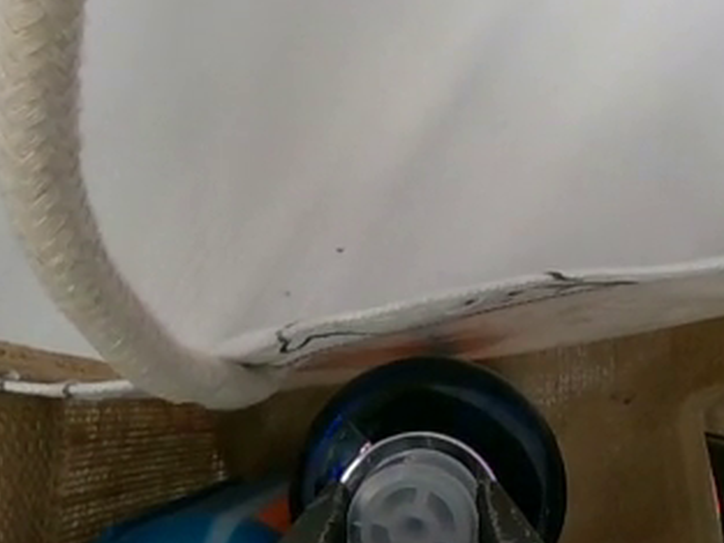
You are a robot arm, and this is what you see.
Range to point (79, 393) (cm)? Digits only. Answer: 17.2
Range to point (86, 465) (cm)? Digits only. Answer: 19.8
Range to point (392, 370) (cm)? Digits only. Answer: 18.3
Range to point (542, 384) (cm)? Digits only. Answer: 30.2
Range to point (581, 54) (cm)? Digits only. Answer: 31.7
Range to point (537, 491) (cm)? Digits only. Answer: 17.6
